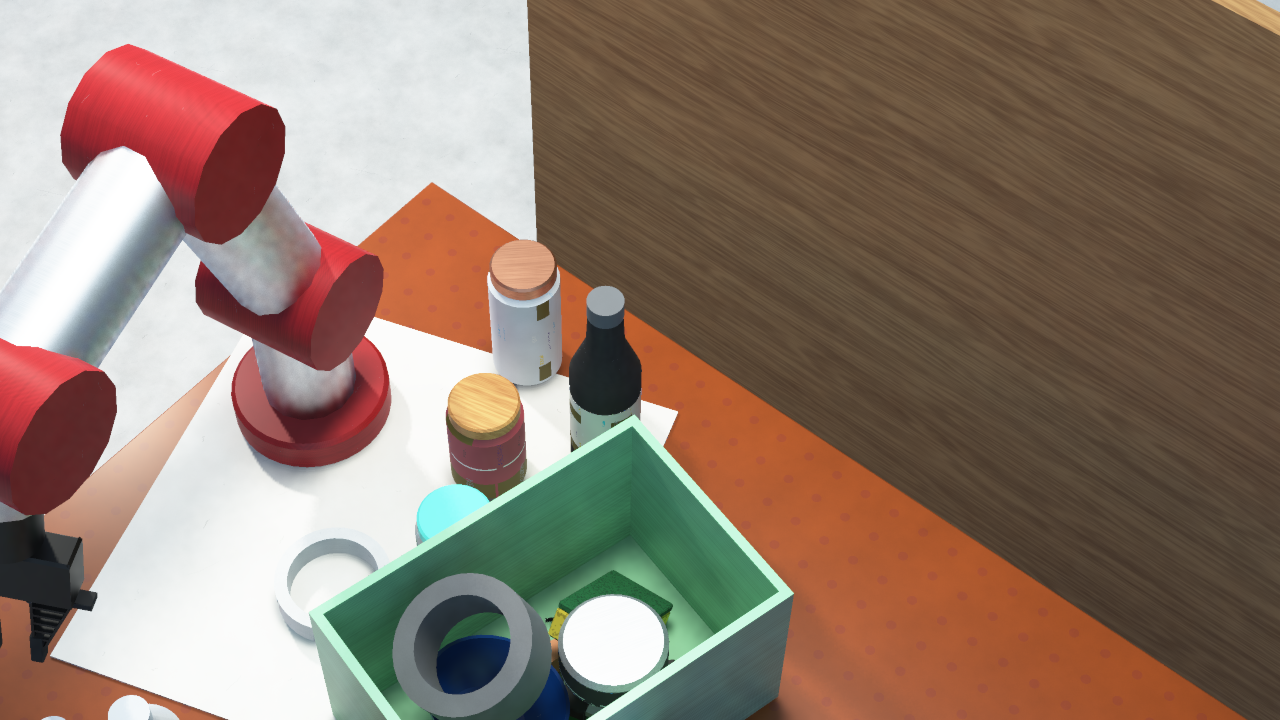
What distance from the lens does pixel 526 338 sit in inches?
70.10

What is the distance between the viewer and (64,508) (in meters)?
1.765

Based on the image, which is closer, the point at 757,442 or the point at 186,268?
the point at 757,442

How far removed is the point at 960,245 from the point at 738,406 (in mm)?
244

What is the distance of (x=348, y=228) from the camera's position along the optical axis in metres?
2.878

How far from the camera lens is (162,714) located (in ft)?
4.969

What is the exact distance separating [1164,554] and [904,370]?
0.294 meters

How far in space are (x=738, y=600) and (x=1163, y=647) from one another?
1.856ft

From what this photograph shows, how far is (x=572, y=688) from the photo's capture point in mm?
1563

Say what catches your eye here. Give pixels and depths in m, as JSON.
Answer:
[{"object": "can", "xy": [611, 647], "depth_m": 1.558}, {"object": "bottle", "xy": [603, 371], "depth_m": 1.654}]

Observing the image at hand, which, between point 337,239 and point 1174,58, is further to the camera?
point 337,239

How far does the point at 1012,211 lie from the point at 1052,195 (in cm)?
5.3

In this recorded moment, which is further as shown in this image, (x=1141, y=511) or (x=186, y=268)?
(x=186, y=268)

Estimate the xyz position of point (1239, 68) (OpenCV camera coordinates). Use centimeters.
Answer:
(42.0, -20.4, 143.8)

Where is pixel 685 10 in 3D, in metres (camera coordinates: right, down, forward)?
(0.040, -0.309, 1.816)

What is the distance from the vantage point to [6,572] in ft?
4.753

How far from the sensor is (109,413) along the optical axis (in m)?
1.375

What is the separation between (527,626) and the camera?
1512 millimetres
